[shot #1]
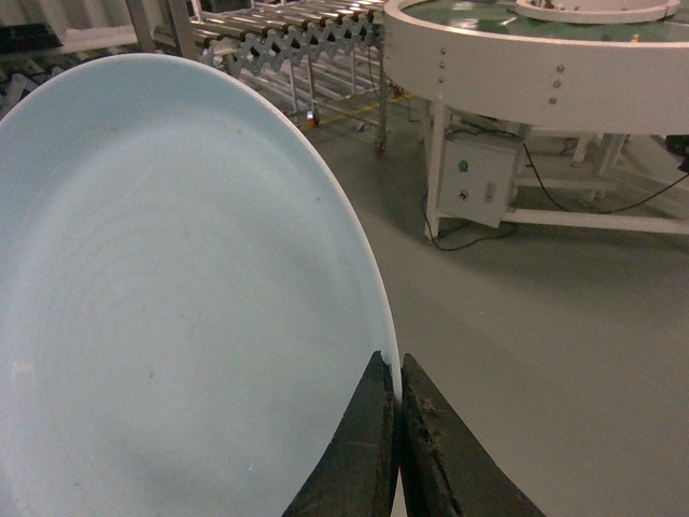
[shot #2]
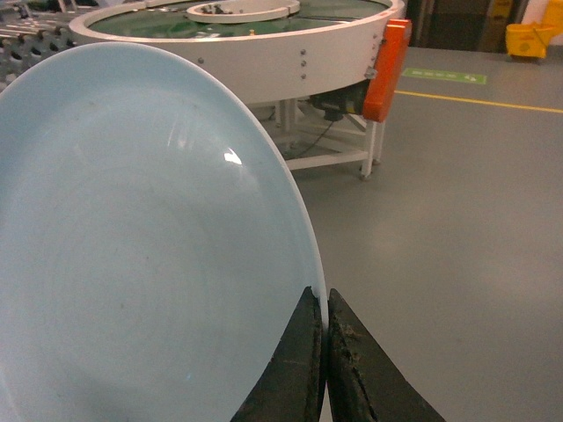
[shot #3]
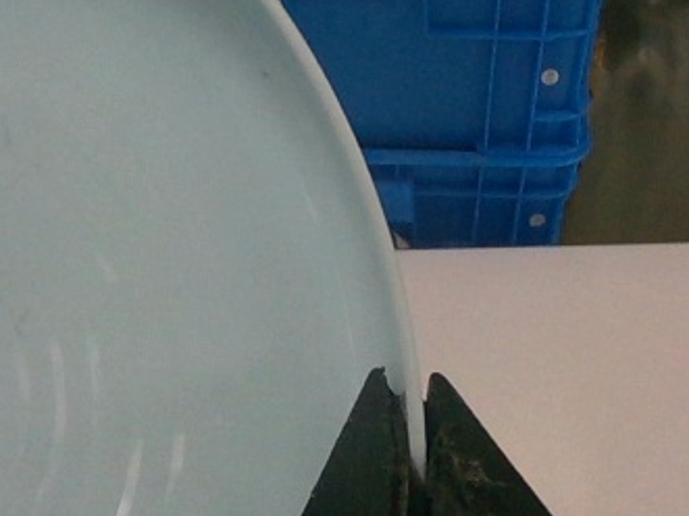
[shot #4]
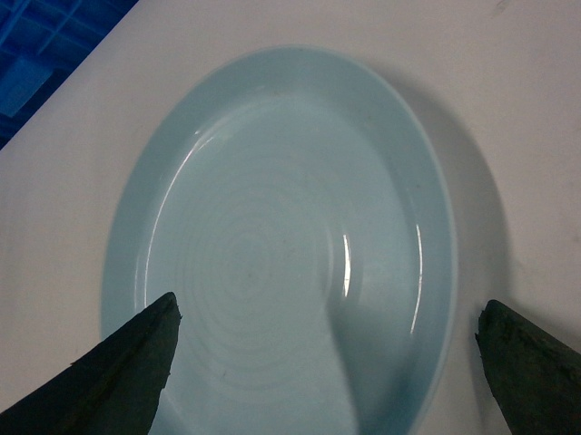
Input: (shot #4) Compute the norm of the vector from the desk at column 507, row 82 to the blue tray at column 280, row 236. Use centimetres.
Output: 9.6
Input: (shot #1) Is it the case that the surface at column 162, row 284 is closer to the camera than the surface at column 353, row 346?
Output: no
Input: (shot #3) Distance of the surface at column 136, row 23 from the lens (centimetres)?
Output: 11.6
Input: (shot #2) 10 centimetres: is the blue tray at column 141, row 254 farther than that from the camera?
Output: yes
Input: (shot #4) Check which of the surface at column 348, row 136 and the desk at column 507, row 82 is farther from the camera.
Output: surface at column 348, row 136
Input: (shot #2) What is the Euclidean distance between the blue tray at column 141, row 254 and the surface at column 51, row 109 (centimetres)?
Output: 7.0
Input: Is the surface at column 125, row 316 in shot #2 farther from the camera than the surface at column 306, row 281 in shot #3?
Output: yes
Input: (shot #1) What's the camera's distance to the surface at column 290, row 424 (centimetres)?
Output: 11.6
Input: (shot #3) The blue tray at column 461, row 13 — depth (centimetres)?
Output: 45.9
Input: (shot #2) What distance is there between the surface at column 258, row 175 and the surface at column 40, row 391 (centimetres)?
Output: 12.6
